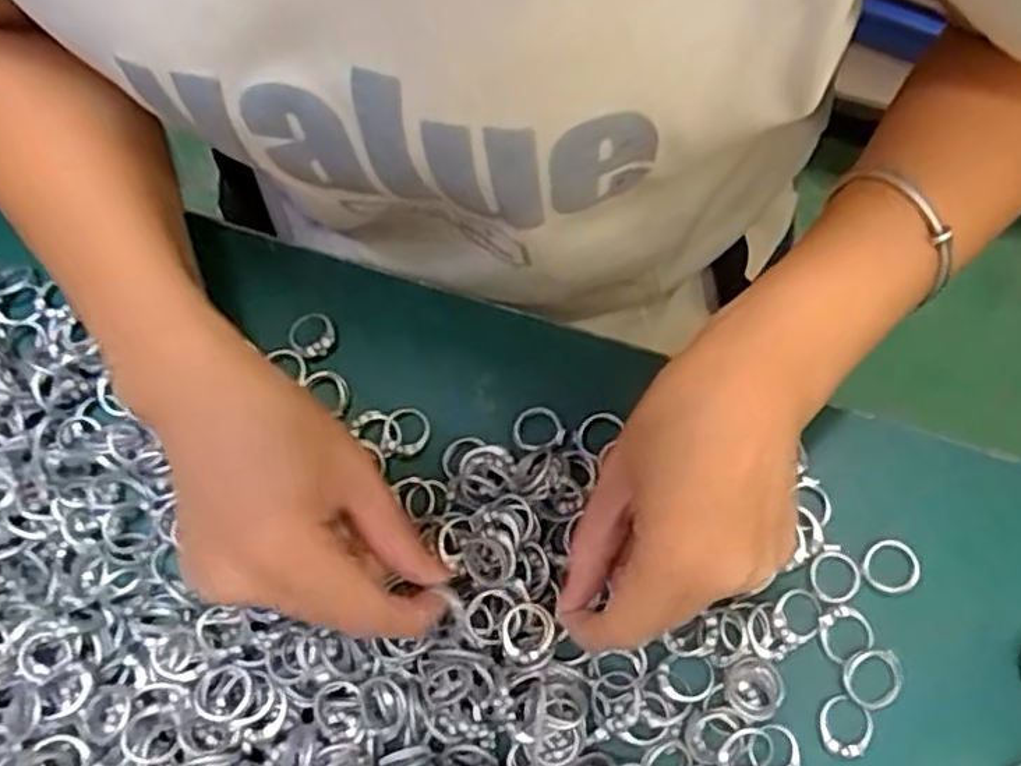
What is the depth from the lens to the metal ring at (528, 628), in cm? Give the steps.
Opposite edges: (528, 601), (528, 665)
Real span across the view ≈ 2.5 cm
Span in pixels = 665 - 601 = 64 px
Focal length ≈ 840 px
Depth = focal length · real span / span in pixels = 840 · 2.5 / 64 = 32.8 cm
